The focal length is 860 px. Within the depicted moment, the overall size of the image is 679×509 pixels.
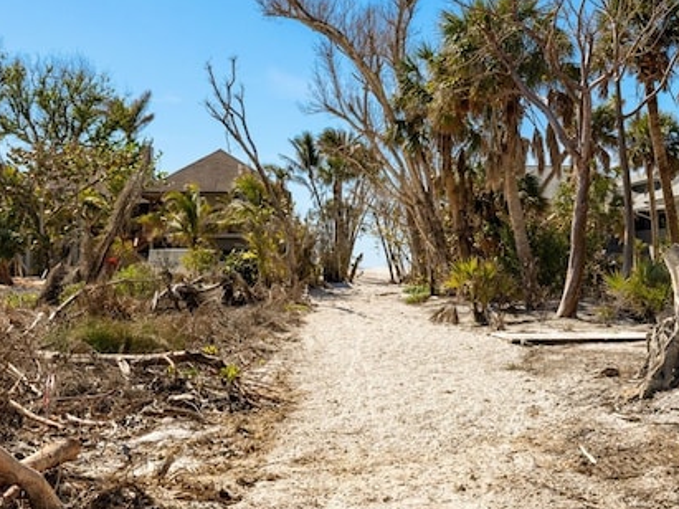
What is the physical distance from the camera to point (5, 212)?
103 ft

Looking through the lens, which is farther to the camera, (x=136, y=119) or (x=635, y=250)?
(x=136, y=119)

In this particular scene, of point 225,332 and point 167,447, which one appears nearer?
point 167,447

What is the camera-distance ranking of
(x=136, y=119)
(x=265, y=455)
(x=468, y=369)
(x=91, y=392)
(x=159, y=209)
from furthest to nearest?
(x=136, y=119) > (x=159, y=209) > (x=468, y=369) > (x=91, y=392) > (x=265, y=455)

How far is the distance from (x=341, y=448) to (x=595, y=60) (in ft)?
57.2

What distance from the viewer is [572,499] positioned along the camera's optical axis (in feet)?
19.1

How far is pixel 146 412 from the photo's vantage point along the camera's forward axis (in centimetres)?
850

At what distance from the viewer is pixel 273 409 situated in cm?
937

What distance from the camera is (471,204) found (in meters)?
28.3

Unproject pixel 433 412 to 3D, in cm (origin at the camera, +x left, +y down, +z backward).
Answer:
(-101, 170, -917)

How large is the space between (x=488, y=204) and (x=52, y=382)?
2156cm

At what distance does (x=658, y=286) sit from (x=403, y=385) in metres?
9.84

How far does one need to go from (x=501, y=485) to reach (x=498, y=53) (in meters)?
15.5

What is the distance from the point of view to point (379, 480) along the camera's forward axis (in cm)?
646

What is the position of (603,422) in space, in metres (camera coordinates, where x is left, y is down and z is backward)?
(-2.62, 1.67, -8.38)

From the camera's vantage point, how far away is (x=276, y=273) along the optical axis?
90.6ft

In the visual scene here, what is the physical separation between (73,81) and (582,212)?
2879 centimetres

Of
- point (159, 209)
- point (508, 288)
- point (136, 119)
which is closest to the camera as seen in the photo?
point (508, 288)

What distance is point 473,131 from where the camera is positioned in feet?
85.9

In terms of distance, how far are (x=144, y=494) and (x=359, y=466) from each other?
1.99 m

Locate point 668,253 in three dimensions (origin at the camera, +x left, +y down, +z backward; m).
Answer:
(-4.20, -0.01, -10.77)

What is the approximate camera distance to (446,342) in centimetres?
1575

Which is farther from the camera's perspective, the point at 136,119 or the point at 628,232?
the point at 136,119
